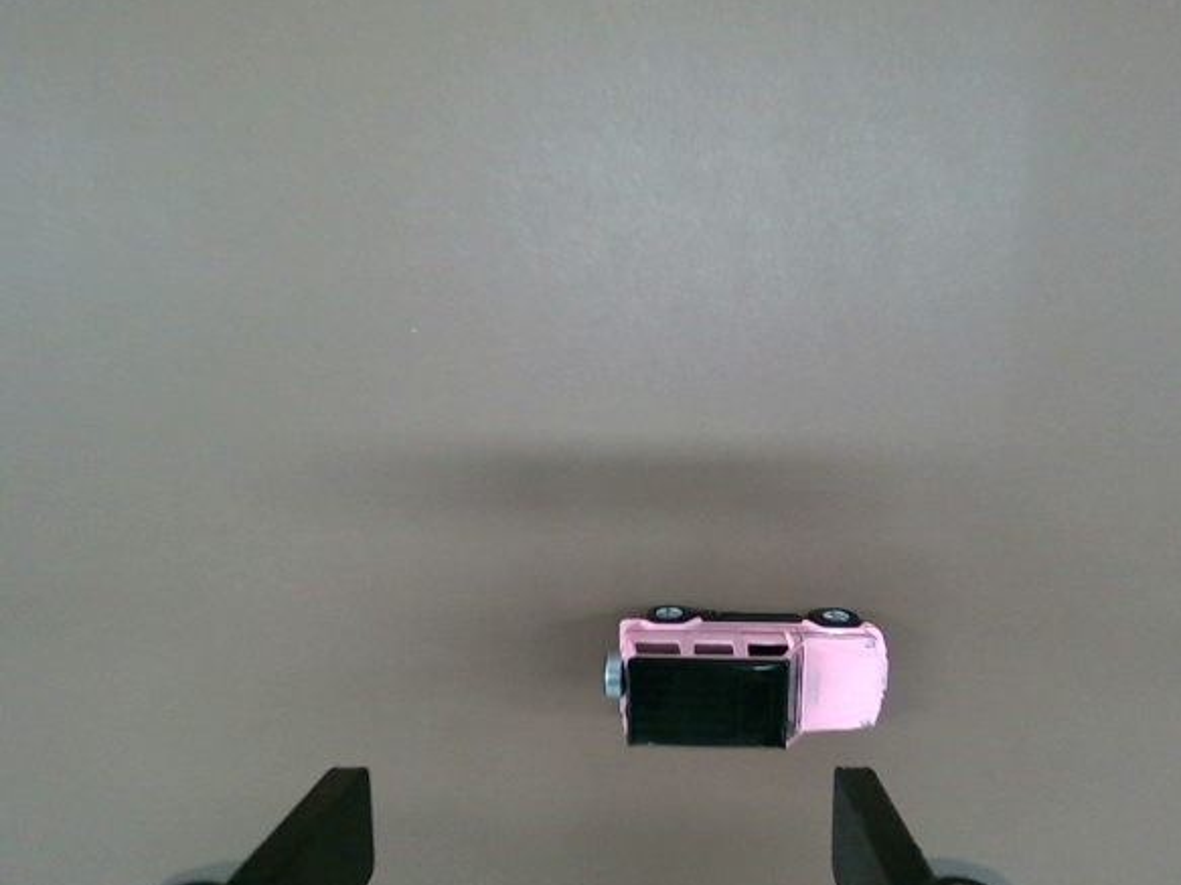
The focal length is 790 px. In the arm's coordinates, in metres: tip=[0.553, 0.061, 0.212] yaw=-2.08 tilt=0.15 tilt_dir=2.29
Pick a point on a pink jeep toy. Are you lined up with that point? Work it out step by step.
Pink jeep toy: at (695, 675)
Where the gripper would land: (654, 519)
Gap right in the picture ≈ 0.019 m
Gap up in the picture ≈ -0.057 m
Picture right, in the arm's axes = (cos(yaw), sin(yaw)) = (cos(-2.08), sin(-2.08)) = (-0.487, -0.873)
Picture up, in the arm's axes = (-sin(yaw), cos(yaw)) = (0.873, -0.487)
Move = gap right · picture right + gap up · picture up = 0.019 · (-0.487, -0.873) + (-0.057) · (0.873, -0.487) = (-0.059, 0.011) m
New position = tip + move = (0.553, 0.061) + (-0.059, 0.011) = (0.494, 0.072) m
Distance to move = √((-0.059)² + 0.011²) = 0.060 m
Lined up (within 0.02 m)? 0.060 ≥ 0.02, so no
